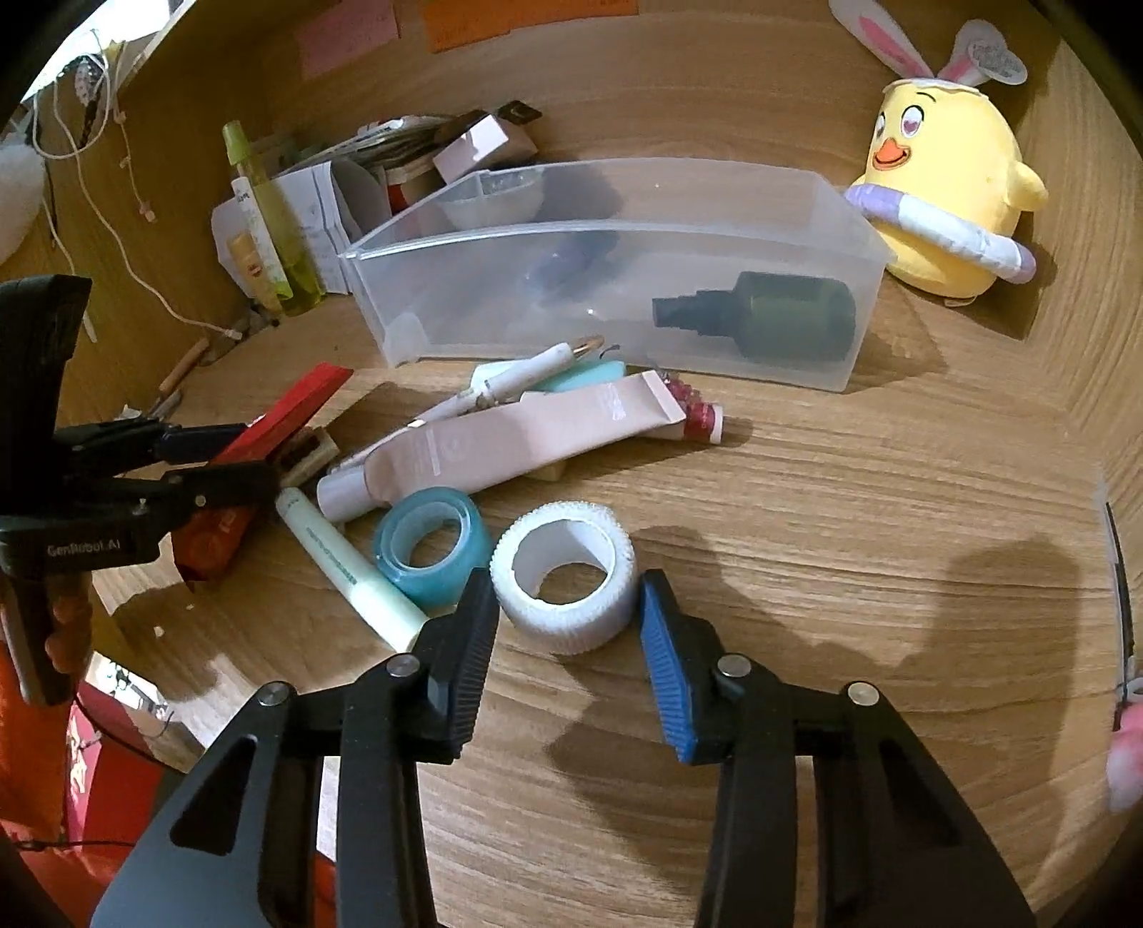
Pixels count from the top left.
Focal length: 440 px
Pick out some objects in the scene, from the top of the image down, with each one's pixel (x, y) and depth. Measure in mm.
- small white box: [493, 141], 294 mm
- small white box: [333, 205], 277 mm
- yellow spray bottle: [276, 235], 300 mm
- clear plastic bin: [754, 271], 147 mm
- dark green bottle: [786, 320], 159 mm
- white pen: [507, 385], 185 mm
- pink squeeze tube: [473, 452], 163 mm
- teal tape roll: [438, 586], 134 mm
- light green tube: [398, 621], 125 mm

